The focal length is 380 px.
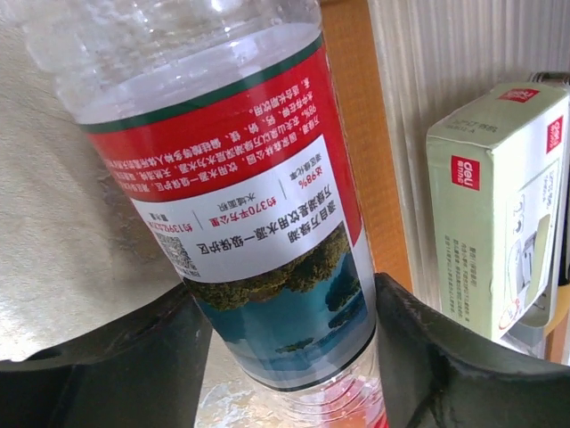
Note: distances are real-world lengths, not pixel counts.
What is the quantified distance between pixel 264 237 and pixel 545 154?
0.131 metres

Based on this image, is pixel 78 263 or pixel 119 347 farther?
pixel 78 263

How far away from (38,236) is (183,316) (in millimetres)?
56

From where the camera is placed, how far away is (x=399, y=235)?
170 mm

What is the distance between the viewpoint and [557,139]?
0.497ft

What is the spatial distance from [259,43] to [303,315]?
0.219ft

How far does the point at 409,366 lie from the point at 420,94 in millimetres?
118

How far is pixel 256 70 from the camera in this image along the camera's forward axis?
0.074 metres

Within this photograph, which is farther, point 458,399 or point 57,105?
point 57,105

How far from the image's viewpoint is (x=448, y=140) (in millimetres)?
146

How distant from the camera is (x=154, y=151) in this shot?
0.079 metres

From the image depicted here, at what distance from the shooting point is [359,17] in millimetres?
123

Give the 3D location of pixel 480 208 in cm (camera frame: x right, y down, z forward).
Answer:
(7.9, -0.2, 14.8)

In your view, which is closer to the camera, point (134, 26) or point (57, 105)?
point (134, 26)

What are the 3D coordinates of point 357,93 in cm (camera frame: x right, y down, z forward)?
(2.6, -4.2, 13.4)

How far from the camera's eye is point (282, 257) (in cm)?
9.3

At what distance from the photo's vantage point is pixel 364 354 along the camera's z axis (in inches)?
4.86

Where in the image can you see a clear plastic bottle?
(232, 177)
